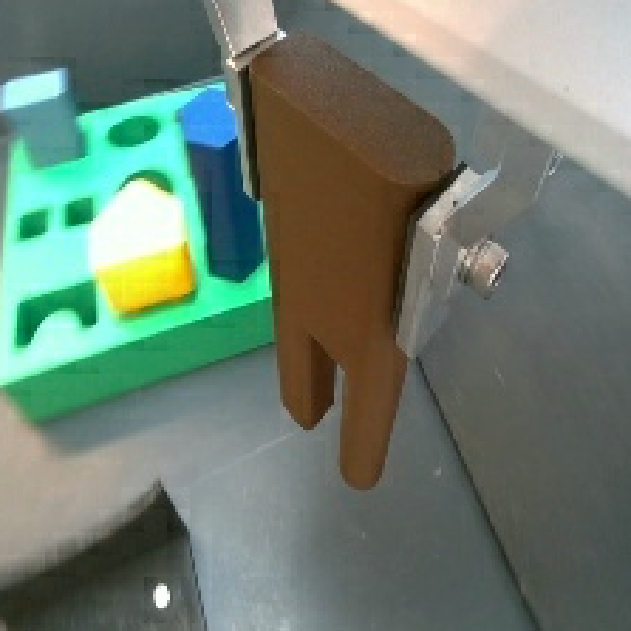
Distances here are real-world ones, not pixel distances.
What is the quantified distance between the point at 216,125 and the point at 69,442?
0.22 metres

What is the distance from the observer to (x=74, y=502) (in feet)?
1.07

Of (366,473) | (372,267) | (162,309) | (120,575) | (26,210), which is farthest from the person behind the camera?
(26,210)

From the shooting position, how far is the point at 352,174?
0.11m

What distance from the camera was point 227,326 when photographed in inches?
14.09

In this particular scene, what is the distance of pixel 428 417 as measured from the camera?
36.1 cm

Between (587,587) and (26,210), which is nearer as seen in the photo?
(587,587)

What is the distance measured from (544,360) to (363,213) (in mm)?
242

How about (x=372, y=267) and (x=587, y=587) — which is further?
(x=587, y=587)

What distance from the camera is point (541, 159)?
85 mm

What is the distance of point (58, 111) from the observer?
0.39m

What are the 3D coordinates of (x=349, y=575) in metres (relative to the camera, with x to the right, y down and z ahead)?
(0.024, 0.137, 0.306)

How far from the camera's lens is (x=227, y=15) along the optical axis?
125mm

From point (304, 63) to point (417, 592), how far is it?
0.900 feet

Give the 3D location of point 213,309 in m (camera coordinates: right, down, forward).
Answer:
(-0.079, -0.003, 0.345)

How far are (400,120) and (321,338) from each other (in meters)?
0.07

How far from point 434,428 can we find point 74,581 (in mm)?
270

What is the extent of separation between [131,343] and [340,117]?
26.7cm

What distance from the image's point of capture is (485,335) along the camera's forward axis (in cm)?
33.7

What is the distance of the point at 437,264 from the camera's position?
4.20 inches

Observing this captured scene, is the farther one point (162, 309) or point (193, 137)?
point (162, 309)

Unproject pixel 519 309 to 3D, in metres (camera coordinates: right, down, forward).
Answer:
(0.149, -0.003, 0.322)

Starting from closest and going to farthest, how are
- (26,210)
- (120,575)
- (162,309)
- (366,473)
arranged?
(366,473)
(120,575)
(162,309)
(26,210)
